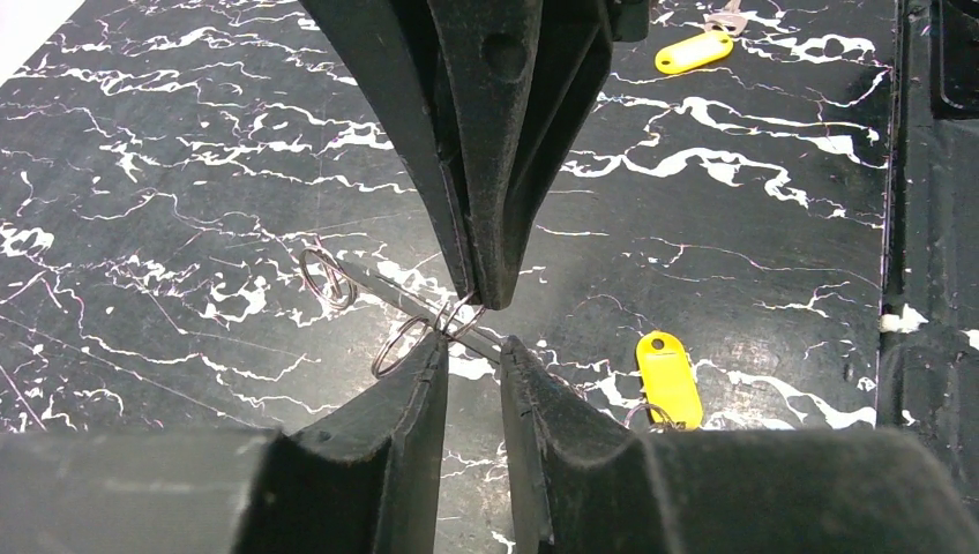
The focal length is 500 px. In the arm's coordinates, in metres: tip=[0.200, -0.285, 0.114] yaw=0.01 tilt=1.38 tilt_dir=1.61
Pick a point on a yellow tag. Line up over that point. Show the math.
Yellow tag: at (699, 51)
Spot straight below the gripper: (511, 420)
Offset right in the picture ≈ 0.129 m
Offset up in the picture ≈ 0.225 m
Picture right, in the arm's axes = (cos(yaw), sin(yaw)) = (cos(0.01), sin(0.01)) = (1.000, 0.010)
Picture up, in the arm's axes = (-sin(yaw), cos(yaw)) = (-0.010, 1.000)
Move = offset right · picture right + offset up · picture up = 0.129 · (1.000, 0.010) + 0.225 · (-0.010, 1.000) = (0.127, 0.226) m
New position = tip + move = (0.200, -0.285) + (0.127, 0.226) = (0.327, -0.059) m
Distance to move = √(0.127² + 0.226²) = 0.259 m
Lined up before the move (within 0.02 m)? 0.259 ≥ 0.02, so no
